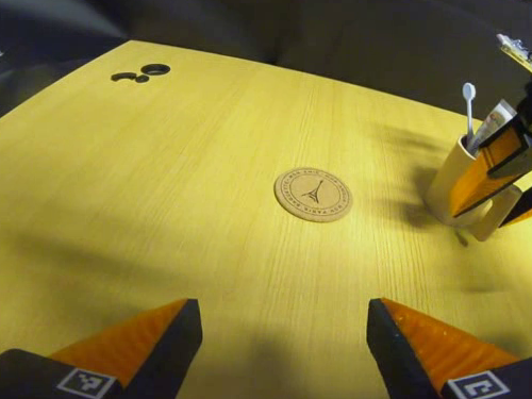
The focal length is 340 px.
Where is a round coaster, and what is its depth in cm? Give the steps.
Position in the image: (312, 192)
Edge pixels: (274, 185), (351, 204)
Apparent size = √((351 - 274)² + (204 - 185)²) = 79 px
Real size ≈ 8.8 cm
Depth = focal length × real size / apparent size = 340 × 8.8 / 79 = 37.9 cm
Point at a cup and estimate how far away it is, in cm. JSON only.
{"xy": [458, 160], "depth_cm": 35.8}
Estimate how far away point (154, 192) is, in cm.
32.8
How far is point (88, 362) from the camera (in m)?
0.08
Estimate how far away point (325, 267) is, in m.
0.29
